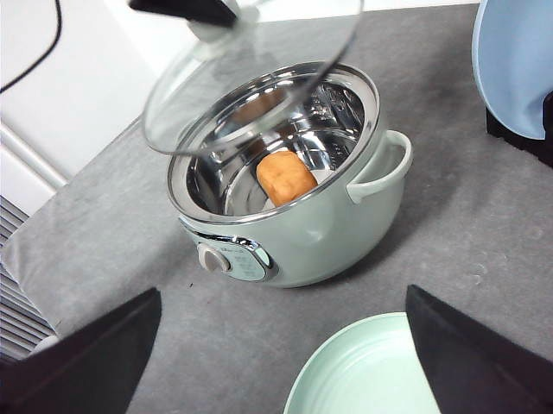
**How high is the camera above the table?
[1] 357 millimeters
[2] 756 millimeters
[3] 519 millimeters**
[1]

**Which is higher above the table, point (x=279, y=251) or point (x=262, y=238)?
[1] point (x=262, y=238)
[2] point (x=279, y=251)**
[1]

